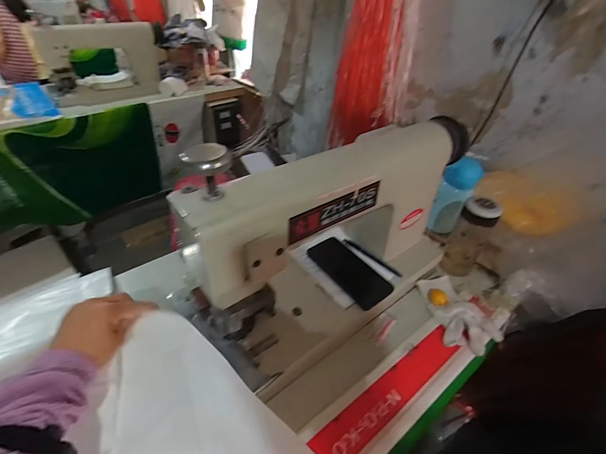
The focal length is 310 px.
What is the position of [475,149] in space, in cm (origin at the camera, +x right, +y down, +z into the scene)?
(55.3, -25.0, 100.5)

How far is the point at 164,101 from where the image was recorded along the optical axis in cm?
153.0

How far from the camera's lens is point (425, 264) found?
0.642m

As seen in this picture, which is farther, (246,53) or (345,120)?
(246,53)

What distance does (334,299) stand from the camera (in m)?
0.547

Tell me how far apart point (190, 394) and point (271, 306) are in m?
0.155

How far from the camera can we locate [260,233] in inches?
14.32

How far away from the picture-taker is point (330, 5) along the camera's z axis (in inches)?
49.05

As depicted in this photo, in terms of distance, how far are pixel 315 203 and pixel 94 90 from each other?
1.601 m

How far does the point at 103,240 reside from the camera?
5.664ft

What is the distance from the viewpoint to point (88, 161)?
1487 mm

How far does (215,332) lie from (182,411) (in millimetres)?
120

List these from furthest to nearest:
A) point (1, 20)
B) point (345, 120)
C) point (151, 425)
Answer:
point (1, 20) > point (345, 120) > point (151, 425)

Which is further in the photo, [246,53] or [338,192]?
[246,53]

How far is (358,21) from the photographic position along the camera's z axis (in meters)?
0.975

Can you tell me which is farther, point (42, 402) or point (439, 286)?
point (439, 286)

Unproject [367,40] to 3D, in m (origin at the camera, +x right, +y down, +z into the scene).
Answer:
(0.203, -0.585, 0.984)

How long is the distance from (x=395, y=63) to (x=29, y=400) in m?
1.125

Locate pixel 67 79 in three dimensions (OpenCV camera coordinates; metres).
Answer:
(-1.067, -0.670, 1.427)

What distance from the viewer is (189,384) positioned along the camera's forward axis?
412 mm

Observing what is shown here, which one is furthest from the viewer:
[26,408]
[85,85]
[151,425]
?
[85,85]

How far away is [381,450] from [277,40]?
1551 mm

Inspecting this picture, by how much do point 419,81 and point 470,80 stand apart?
0.174m
